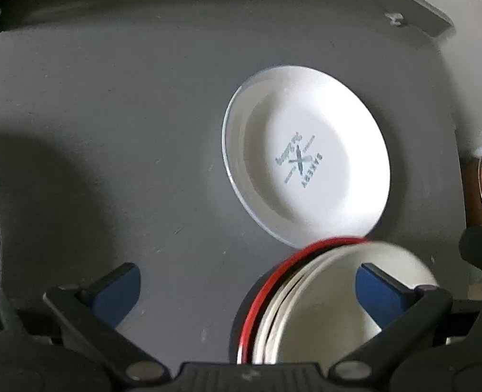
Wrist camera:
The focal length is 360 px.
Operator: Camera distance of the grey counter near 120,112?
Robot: 0.276 metres
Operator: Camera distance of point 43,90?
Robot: 0.254 metres
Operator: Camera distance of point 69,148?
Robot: 0.255 metres
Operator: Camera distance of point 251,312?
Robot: 0.197 metres
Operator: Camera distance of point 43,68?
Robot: 0.257 metres
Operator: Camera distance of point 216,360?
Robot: 0.261 metres
